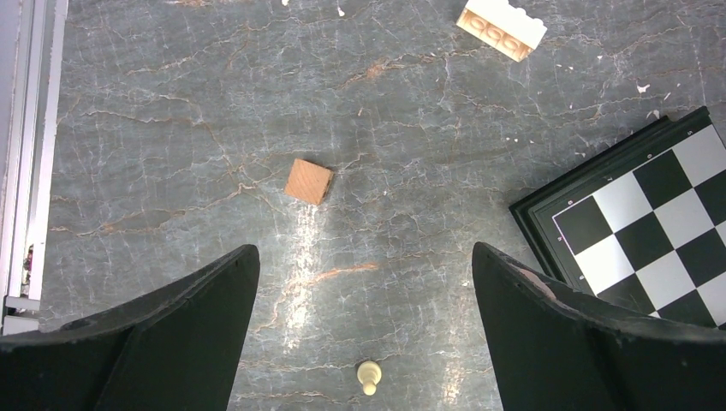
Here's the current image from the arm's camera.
The chequered board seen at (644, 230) lies at roughly 286 mm from the camera.
In the photo, the chequered board is found to the right of the gripper.
